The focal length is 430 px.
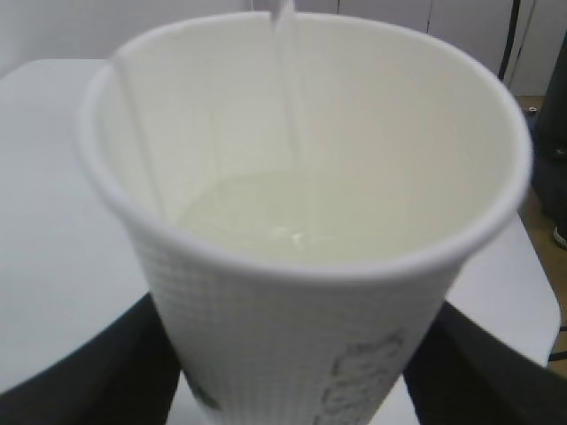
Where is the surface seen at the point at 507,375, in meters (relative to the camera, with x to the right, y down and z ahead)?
(0.037, 0.030, 0.073)

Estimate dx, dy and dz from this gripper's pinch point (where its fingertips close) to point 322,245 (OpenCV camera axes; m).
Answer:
(0.011, -0.016, 0.024)

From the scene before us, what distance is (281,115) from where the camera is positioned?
0.13 meters

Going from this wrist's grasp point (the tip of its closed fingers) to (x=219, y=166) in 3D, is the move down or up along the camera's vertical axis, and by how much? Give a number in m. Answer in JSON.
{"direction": "up", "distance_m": 0.041}

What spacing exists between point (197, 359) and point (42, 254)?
27.7cm

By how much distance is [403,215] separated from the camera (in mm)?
120

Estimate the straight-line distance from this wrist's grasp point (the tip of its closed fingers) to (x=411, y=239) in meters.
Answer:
0.04

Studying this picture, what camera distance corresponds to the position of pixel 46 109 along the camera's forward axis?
49.7 centimetres

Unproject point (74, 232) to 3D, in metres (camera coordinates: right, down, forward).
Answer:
(-0.157, 0.026, 0.331)

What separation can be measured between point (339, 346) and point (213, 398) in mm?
41

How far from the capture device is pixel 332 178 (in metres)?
0.14

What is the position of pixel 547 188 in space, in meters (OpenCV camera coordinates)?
(0.207, -0.008, 0.346)

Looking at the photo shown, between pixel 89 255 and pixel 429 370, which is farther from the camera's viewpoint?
pixel 89 255

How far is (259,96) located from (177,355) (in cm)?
7.1

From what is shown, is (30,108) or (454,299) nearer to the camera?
(454,299)

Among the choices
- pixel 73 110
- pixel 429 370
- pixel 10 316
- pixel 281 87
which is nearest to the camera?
pixel 429 370

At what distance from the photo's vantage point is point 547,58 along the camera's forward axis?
186.4 centimetres

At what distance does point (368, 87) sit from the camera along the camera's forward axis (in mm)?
117

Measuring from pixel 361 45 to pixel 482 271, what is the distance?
227mm

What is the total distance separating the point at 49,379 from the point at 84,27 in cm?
67.0

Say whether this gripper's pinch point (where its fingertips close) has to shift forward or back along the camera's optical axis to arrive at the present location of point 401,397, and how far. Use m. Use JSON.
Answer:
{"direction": "forward", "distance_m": 0.100}

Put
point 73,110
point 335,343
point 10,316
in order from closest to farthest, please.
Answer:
point 335,343 < point 10,316 < point 73,110

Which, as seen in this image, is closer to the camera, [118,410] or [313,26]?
[118,410]

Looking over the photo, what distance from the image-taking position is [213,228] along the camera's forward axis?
0.13 m

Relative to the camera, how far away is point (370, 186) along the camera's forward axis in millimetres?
128

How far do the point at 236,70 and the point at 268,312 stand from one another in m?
0.07

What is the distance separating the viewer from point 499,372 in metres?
0.07
